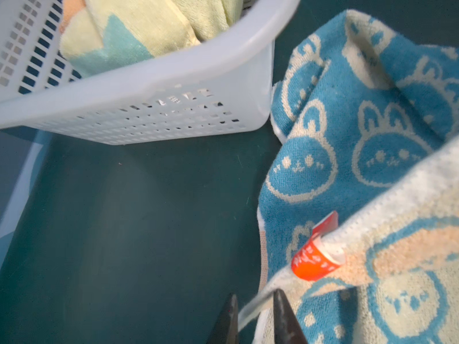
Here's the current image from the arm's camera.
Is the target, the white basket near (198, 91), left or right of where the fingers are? left
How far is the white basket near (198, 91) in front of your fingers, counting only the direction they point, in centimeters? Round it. 6 cm
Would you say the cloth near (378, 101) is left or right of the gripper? right
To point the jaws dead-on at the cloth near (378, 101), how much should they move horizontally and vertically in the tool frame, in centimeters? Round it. right by 9 cm, up by 8 cm
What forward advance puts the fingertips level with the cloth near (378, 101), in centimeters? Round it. 8 cm
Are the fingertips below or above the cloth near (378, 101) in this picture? below
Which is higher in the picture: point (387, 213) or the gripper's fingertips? point (387, 213)
